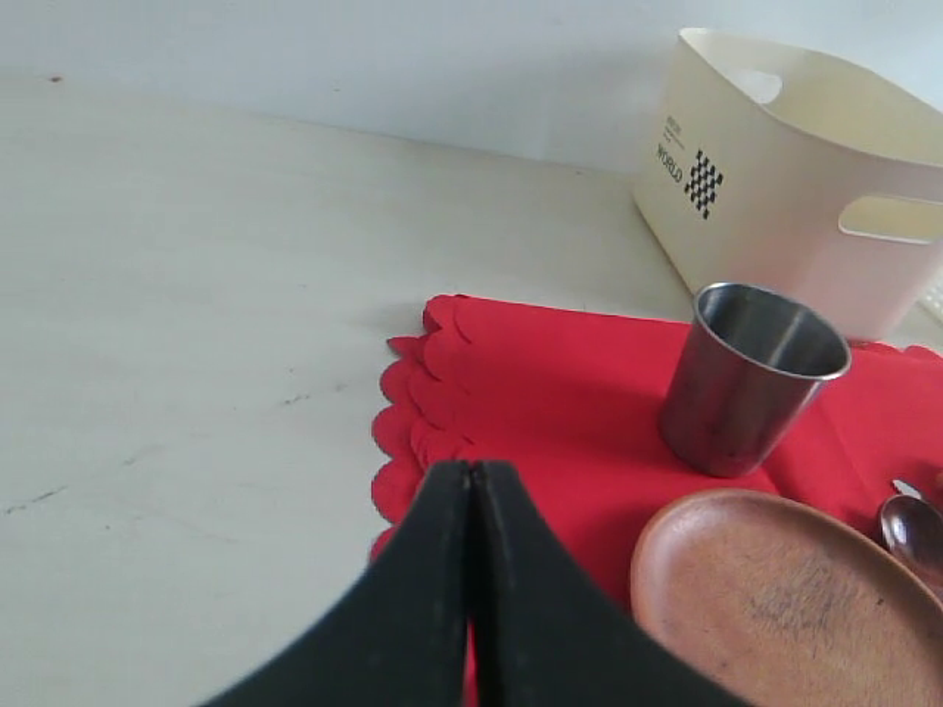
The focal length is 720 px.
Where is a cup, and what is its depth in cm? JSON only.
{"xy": [749, 376], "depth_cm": 33.0}
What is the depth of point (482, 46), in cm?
60.0
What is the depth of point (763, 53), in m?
0.59
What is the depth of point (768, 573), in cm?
31.7
